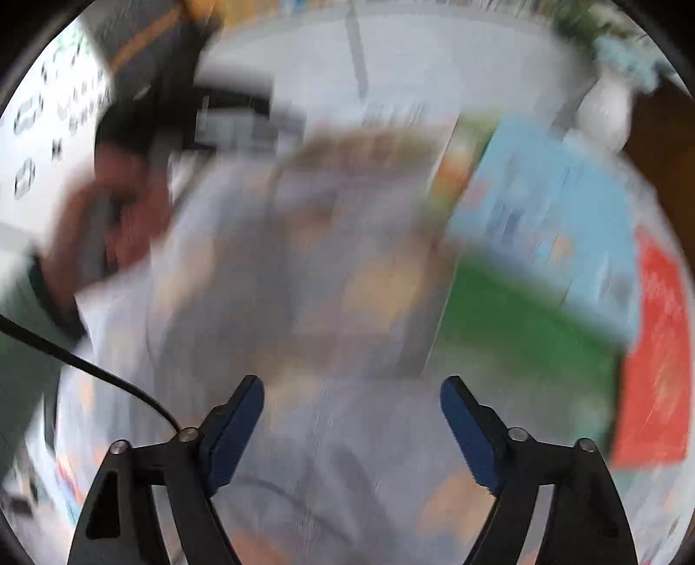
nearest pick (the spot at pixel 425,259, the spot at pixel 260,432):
The spot at pixel 260,432
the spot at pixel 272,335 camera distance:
6.9 inches
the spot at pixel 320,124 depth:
11.4 inches
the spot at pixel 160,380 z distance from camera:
6.9 inches
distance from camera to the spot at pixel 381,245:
7.6 inches
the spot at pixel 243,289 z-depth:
7.7 inches
